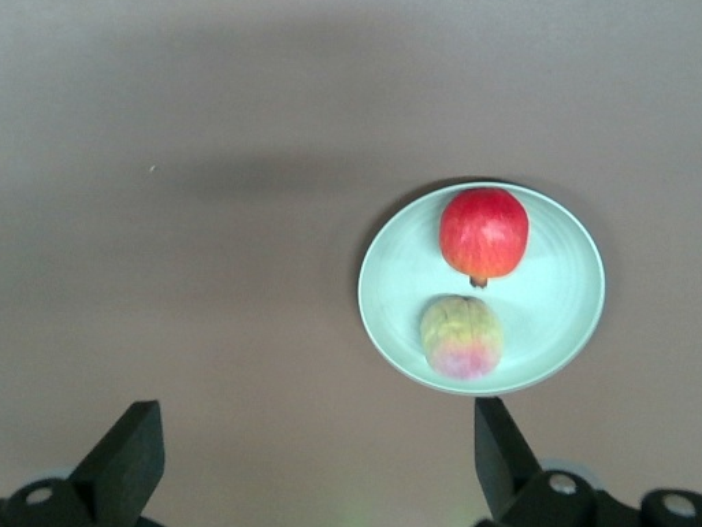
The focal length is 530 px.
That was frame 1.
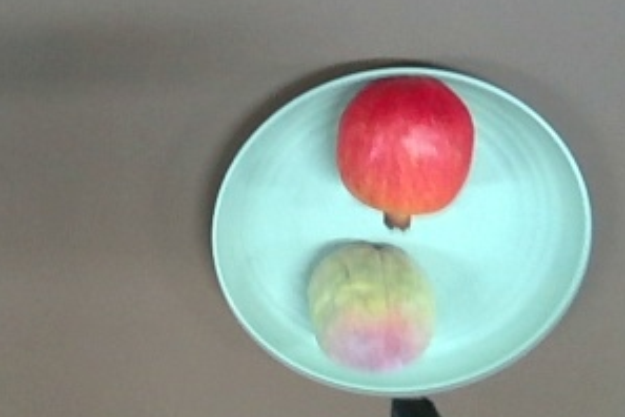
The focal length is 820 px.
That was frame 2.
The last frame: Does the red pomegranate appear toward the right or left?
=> Right
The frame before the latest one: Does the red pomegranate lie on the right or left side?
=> Right
